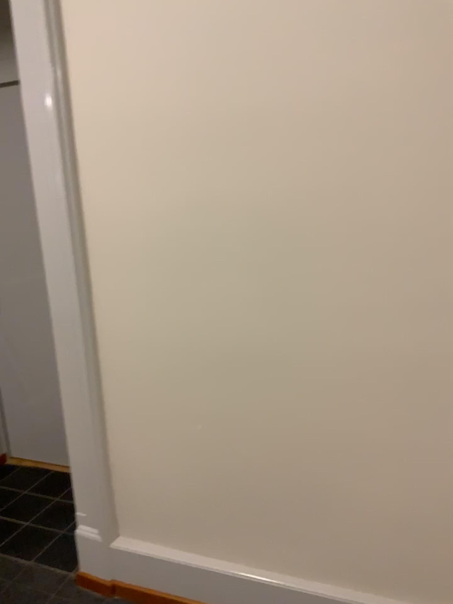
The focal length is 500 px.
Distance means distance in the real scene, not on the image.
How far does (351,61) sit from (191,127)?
457mm

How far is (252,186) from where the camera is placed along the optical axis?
1383 millimetres

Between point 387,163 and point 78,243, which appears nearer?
point 387,163

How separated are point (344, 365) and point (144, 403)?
686 mm

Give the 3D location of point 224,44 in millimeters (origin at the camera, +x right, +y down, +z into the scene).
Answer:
(-4, -666, 1330)

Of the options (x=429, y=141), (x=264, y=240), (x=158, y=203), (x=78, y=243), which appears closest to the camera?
(x=429, y=141)

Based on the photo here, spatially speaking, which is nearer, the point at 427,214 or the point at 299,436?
the point at 427,214

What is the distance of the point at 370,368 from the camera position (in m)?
1.37

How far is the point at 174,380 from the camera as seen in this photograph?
160 cm

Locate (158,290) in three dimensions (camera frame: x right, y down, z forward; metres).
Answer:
(-0.21, -0.02, 1.56)

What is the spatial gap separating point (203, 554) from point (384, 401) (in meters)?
0.85

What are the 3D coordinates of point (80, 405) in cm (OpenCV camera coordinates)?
(-50, 38, 171)

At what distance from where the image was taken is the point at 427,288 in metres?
1.27

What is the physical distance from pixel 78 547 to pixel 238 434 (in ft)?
2.79

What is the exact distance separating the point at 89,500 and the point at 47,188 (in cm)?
111

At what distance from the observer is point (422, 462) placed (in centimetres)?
136

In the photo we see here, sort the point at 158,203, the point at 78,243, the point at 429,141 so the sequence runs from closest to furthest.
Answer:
the point at 429,141 < the point at 158,203 < the point at 78,243

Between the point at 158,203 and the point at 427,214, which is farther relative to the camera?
the point at 158,203

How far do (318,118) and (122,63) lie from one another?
23.7 inches

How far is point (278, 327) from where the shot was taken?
1439mm

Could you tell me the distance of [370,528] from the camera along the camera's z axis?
57.6 inches

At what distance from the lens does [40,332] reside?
2643mm

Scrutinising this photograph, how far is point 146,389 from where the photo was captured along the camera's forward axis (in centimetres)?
165
